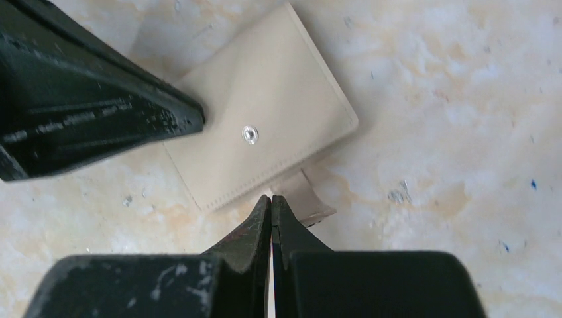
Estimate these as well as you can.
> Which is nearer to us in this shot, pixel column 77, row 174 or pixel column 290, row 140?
pixel column 290, row 140
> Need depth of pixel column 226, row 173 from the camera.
15.9 centimeters
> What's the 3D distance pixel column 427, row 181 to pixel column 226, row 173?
10.7 centimeters
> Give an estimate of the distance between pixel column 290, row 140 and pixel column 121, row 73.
8.2 centimeters
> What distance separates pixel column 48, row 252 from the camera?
21.5 centimeters
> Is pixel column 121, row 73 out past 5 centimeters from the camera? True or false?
true
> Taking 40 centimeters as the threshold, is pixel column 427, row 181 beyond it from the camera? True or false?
false
